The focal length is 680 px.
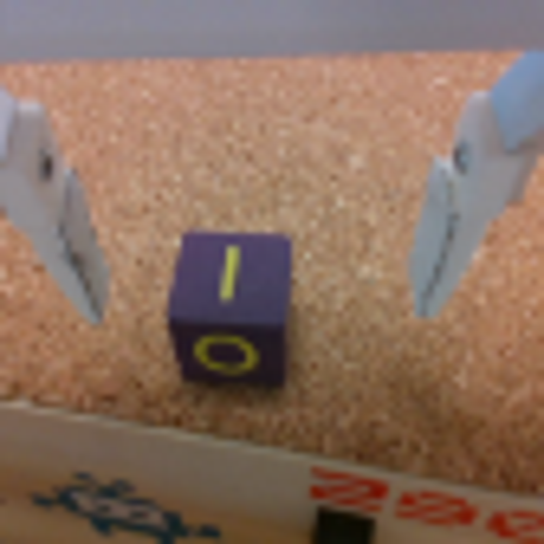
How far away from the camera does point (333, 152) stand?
11.33 inches

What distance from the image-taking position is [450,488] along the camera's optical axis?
0.20 metres

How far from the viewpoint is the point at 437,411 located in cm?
21.4

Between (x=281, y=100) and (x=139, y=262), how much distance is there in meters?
0.11

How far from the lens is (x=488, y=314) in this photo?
23.6 centimetres

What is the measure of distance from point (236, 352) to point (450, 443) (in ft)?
0.23

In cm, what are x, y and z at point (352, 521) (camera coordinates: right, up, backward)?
(2.6, -8.8, -24.3)

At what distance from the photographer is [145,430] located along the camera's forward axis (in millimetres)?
218

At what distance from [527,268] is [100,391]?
155mm

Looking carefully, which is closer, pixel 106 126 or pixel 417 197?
pixel 417 197

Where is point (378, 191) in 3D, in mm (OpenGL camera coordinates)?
(40, 33, -273)

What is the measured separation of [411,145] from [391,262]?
6.5 cm

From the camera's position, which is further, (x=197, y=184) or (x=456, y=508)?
(x=197, y=184)

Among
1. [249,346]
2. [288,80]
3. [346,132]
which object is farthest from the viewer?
[288,80]

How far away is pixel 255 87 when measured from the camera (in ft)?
1.03

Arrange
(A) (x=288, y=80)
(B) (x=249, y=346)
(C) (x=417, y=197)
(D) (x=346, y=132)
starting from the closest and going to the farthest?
1. (B) (x=249, y=346)
2. (C) (x=417, y=197)
3. (D) (x=346, y=132)
4. (A) (x=288, y=80)

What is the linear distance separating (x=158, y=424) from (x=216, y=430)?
0.062 feet

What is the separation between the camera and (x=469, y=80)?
1.031 feet

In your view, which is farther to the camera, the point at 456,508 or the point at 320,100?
the point at 320,100

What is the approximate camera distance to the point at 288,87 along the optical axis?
12.40 inches

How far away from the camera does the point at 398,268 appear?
249 mm

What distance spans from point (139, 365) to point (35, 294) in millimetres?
50

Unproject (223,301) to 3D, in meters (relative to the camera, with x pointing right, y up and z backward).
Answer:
(-0.016, -0.008, -0.199)
